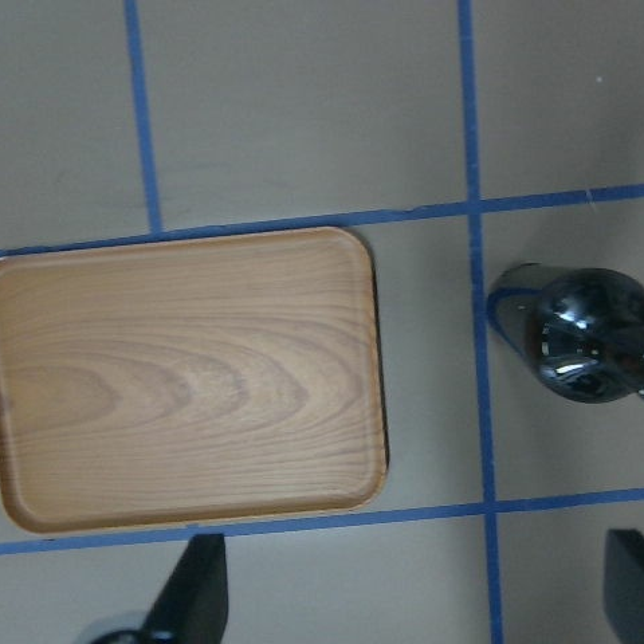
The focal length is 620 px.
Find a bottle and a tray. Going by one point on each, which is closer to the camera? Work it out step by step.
Bottle: pixel (584, 328), depth: about 30.8 cm
Tray: pixel (173, 381), depth: about 49.2 cm
Depths: 30.8 < 49.2
Answer: bottle
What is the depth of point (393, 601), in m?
0.52
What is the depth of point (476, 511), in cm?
50.6
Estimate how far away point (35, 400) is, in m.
0.49
